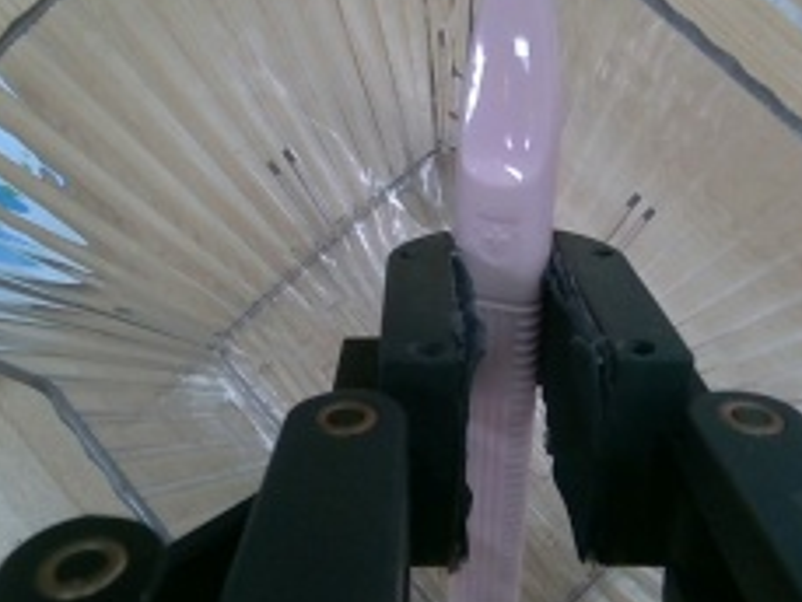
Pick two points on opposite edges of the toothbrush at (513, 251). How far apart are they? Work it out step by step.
True size ≈ 1.0 cm
Edges: (461, 247), (548, 255)
Size in the image = √((548 − 461)² + (255 − 247)²) = 87 px
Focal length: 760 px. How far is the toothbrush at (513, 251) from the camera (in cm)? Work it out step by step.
Distance from the camera = focal length × true size ÷ size in the image = 760 × 1.0 ÷ 87 = 8.7 cm
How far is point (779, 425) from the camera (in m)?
0.070
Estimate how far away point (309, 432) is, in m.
0.068
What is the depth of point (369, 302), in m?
0.180
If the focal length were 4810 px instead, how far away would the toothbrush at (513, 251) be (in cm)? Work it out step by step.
Distance from the camera = focal length × true size ÷ size in the image = 4810 × 1.0 ÷ 87 = 55.3 cm
